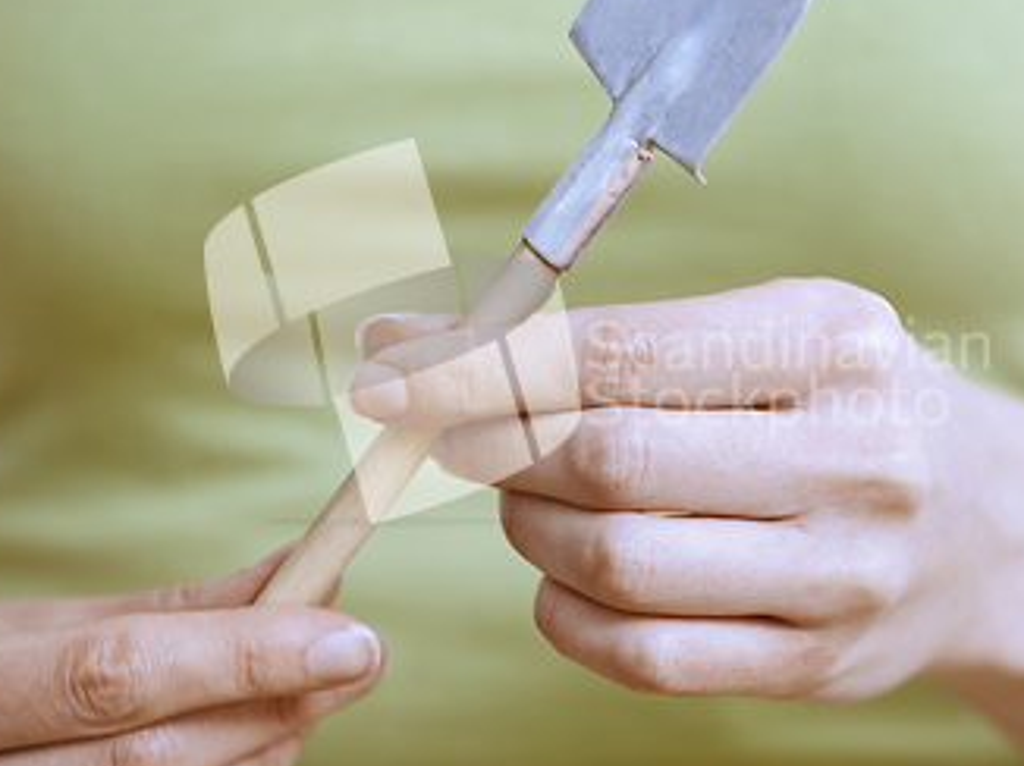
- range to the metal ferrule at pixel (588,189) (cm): 22.9
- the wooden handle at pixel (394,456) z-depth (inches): 9.1
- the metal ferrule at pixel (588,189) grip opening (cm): 0.9
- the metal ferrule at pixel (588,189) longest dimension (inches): 1.0
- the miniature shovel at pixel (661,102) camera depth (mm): 236
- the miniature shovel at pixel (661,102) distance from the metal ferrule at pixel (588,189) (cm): 2.0
